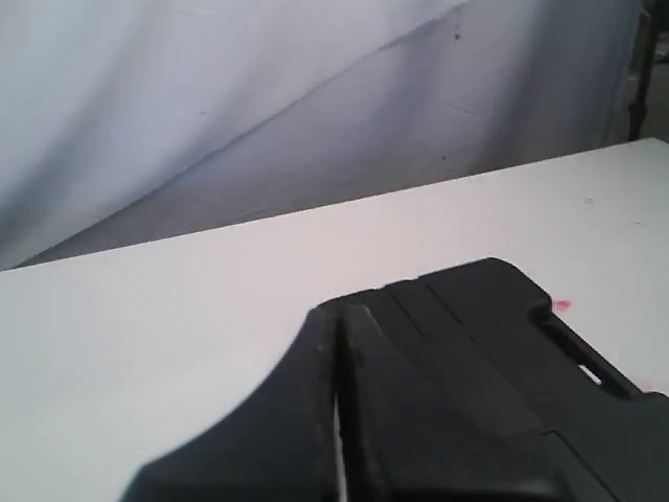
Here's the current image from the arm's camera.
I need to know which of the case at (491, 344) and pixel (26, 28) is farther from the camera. Pixel (26, 28)
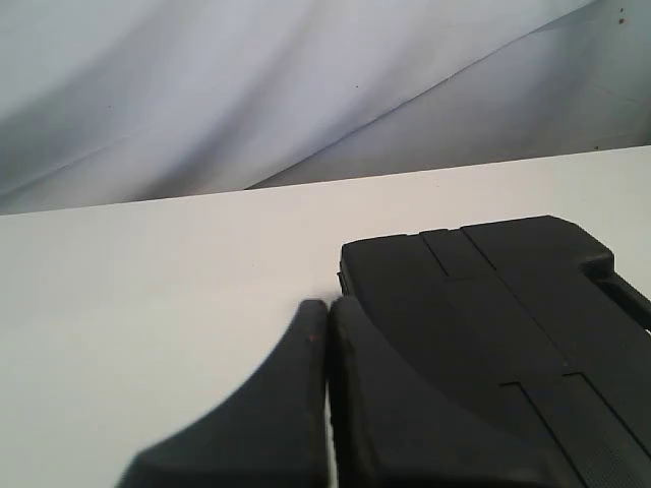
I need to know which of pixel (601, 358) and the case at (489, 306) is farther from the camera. The case at (489, 306)
